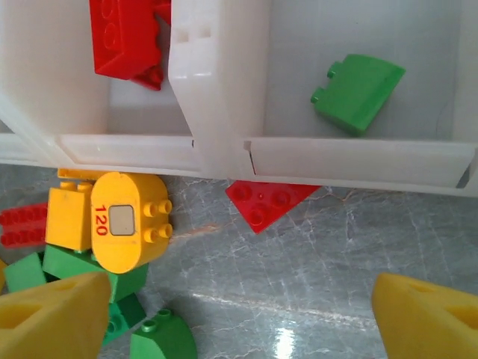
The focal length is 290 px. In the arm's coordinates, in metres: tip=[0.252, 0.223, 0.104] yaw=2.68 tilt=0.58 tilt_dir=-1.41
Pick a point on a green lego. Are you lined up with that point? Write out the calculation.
Green lego: pixel (364, 81)
Going straight down, the gripper lands at: (296, 236)
Gap right in the picture ~ 0.037 m
Gap up in the picture ~ 0.080 m
Picture right, in the arm's axes = (cos(yaw), sin(yaw)) = (cos(2.68), sin(2.68)) = (-0.895, 0.445)
Picture up, in the arm's axes = (-sin(yaw), cos(yaw)) = (-0.445, -0.895)
Move = gap right * picture right + gap up * picture up = 0.037 * (-0.895, 0.445) + 0.080 * (-0.445, -0.895) = (-0.069, -0.055) m
Goal = tip + move = (0.252, 0.223) + (-0.069, -0.055) = (0.183, 0.168) m
Distance to move = sqrt((-0.069)**2 + (-0.055)**2) = 0.088 m
Lined up (within 0.02 m)? 0.088 >= 0.02, so no
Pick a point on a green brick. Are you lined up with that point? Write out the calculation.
Green brick: pixel (63, 263)
Going straight down, the gripper lands at: (296, 236)
Gap right in the picture ~ -0.150 m
Gap up in the picture ~ -0.022 m
Picture right, in the arm's axes = (cos(yaw), sin(yaw)) = (cos(2.68), sin(2.68)) = (-0.895, 0.445)
Picture up, in the arm's axes = (-sin(yaw), cos(yaw)) = (-0.445, -0.895)
Move = gap right * picture right + gap up * picture up = -0.150 * (-0.895, 0.445) + (-0.022) * (-0.445, -0.895) = (0.144, -0.047) m
Goal = tip + move = (0.252, 0.223) + (0.144, -0.047) = (0.396, 0.176) m
Distance to move = sqrt(0.144**2 + (-0.047)**2) = 0.151 m
Lined up (within 0.02 m)? 0.151 >= 0.02, so no
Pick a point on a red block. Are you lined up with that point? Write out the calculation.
Red block: pixel (24, 224)
Going straight down, the gripper lands at: (296, 236)
Gap right in the picture ~ -0.204 m
Gap up in the picture ~ 0.000 m
Picture right, in the arm's axes = (cos(yaw), sin(yaw)) = (cos(2.68), sin(2.68)) = (-0.895, 0.445)
Picture up, in the arm's axes = (-sin(yaw), cos(yaw)) = (-0.445, -0.895)
Move = gap right * picture right + gap up * picture up = -0.204 * (-0.895, 0.445) + 0.000 * (-0.445, -0.895) = (0.183, -0.091) m
Goal = tip + move = (0.252, 0.223) + (0.183, -0.091) = (0.435, 0.132) m
Distance to move = sqrt(0.183**2 + (-0.091)**2) = 0.204 m
Lined up (within 0.02 m)? 0.204 >= 0.02, so no
